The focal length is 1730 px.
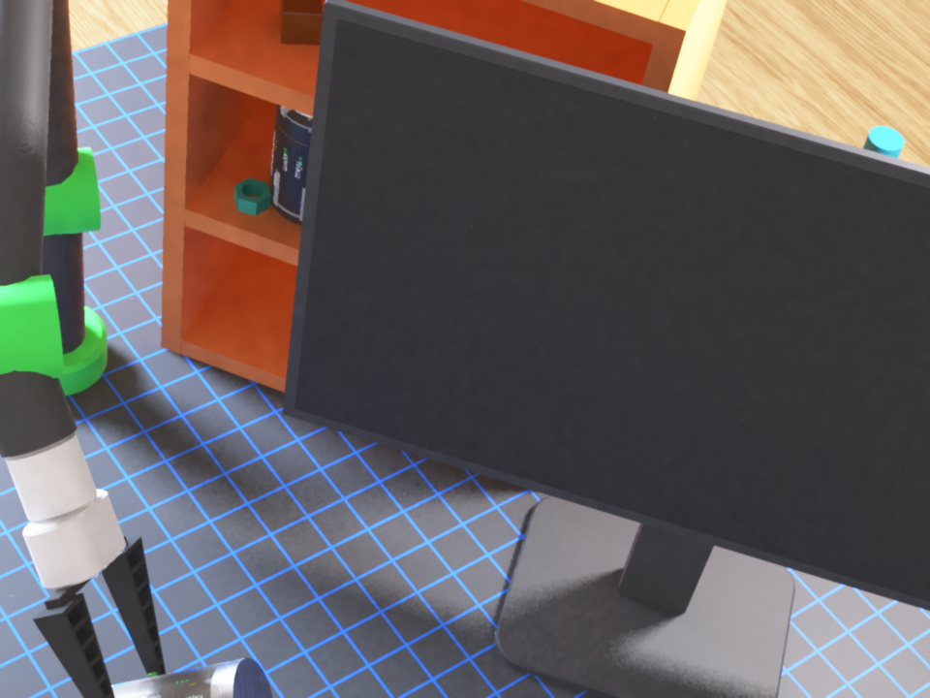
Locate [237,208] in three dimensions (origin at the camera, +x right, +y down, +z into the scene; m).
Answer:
(-0.177, -0.109, 1.346)

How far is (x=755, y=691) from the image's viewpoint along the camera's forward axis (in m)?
1.315

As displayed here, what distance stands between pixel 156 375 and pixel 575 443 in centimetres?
40.5

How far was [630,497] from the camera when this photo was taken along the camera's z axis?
125.6cm

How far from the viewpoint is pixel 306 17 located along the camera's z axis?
1.234 meters

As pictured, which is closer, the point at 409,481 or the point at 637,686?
the point at 637,686

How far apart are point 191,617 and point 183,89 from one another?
392 mm

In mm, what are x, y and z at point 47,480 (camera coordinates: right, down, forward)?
(-248, 78, 1026)

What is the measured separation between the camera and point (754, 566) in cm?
139.3

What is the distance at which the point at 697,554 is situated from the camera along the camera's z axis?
1298mm

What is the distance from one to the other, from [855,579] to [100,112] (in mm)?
844

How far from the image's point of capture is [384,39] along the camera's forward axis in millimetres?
1018

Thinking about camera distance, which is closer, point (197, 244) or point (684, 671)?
point (684, 671)

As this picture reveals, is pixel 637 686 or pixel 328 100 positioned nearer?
pixel 328 100

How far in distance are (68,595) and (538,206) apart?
37.1 cm

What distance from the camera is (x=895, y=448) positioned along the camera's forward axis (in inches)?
45.22

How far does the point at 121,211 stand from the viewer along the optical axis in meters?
1.569

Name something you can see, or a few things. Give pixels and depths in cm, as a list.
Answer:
- nut [252, 190]: 135.8 cm
